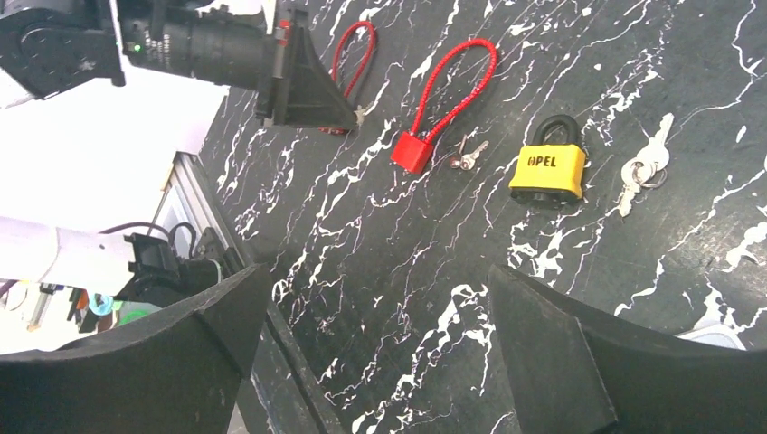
how far is the yellow padlock away from the gripper tips
(Unit: millimeters) Just the number.
179
L/R offset to the red block from the tips in millimeters?
right by 30
Checking alignment with the key seen at [469, 158]: does the arm go left or right?
right
If the end effector travels 85 mm straight along where it's pointed, does it stop short of the key seen at [469, 158]? Return a boolean.
True
How far forward of the tool tip is the red block, along the tool axis in millimeters? Just the number.
209
